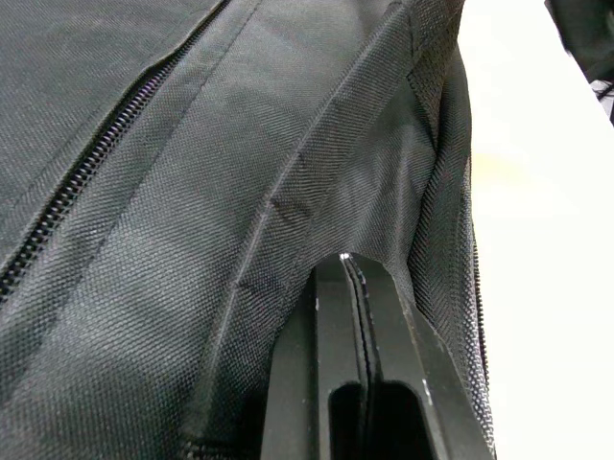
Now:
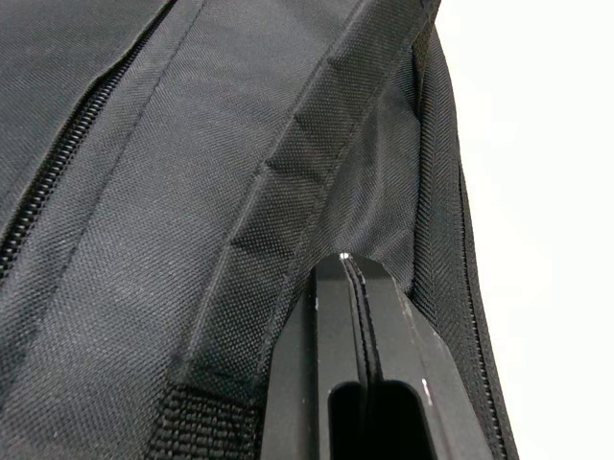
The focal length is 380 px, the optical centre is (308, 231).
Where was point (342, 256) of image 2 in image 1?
on the gripper
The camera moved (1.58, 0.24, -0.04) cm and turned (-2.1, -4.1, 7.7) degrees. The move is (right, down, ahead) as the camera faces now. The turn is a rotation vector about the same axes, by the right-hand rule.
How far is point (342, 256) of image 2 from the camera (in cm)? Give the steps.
Same point in image 1: it moves with the camera, so can't triangulate
Estimated depth ≈ 8.5 cm
